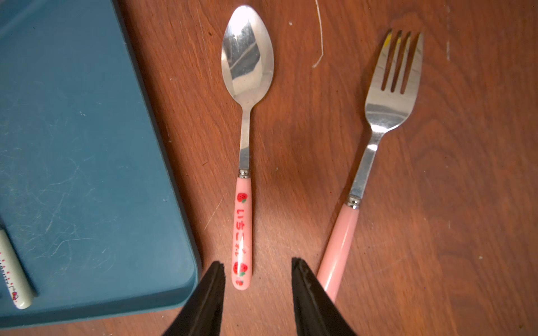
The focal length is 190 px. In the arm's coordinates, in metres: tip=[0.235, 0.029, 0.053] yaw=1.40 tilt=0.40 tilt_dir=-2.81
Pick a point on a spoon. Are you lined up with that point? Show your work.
Spoon: pixel (247, 58)
Spot straight below the gripper: (273, 232)
Gap right in the picture ≈ -0.016 m
Gap up in the picture ≈ 0.108 m
Picture right, in the arm's axes = (cos(yaw), sin(yaw)) = (cos(1.40), sin(1.40)) = (0.170, 0.985)
Picture up, in the arm's axes = (-sin(yaw), cos(yaw)) = (-0.985, 0.170)
Move = gap right · picture right + gap up · picture up = -0.016 · (0.170, 0.985) + 0.108 · (-0.985, 0.170) = (-0.109, 0.003) m
New position = tip + move = (0.235, 0.029) + (-0.109, 0.003) = (0.126, 0.032) m
Distance to move = √((-0.109)² + 0.003²) = 0.109 m
Lined up (within 0.02 m)? 0.109 ≥ 0.02, so no
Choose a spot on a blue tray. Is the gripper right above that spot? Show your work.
Blue tray: pixel (94, 219)
Spot straight below the gripper: (273, 232)
Gap right in the picture ≈ -0.161 m
Gap up in the picture ≈ -0.004 m
Picture right, in the arm's axes = (cos(yaw), sin(yaw)) = (cos(1.40), sin(1.40)) = (0.170, 0.985)
Picture up, in the arm's axes = (-sin(yaw), cos(yaw)) = (-0.985, 0.170)
Move = gap right · picture right + gap up · picture up = -0.161 · (0.170, 0.985) + (-0.004) · (-0.985, 0.170) = (-0.023, -0.159) m
New position = tip + move = (0.235, 0.029) + (-0.023, -0.159) = (0.212, -0.130) m
Distance to move = √((-0.023)² + (-0.159)²) = 0.161 m
Lined up (within 0.02 m)? 0.161 ≥ 0.02, so no
